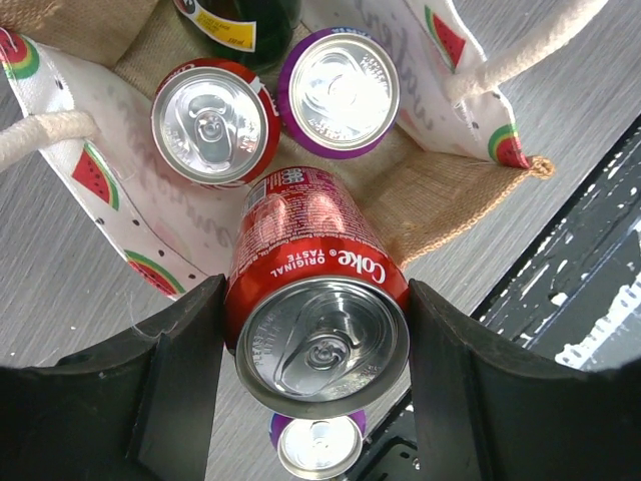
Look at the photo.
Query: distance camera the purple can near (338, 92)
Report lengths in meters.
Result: The depth is 0.189 m.
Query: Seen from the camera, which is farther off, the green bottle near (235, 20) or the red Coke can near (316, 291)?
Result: I think the green bottle.
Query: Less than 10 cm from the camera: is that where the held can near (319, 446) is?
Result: no
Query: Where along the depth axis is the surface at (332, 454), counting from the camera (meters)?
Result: Its depth is about 0.251 m.
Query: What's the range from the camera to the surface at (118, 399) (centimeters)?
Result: About 6.4 cm from the camera.
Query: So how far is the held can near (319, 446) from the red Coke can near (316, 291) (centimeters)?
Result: 17.9 cm or so.
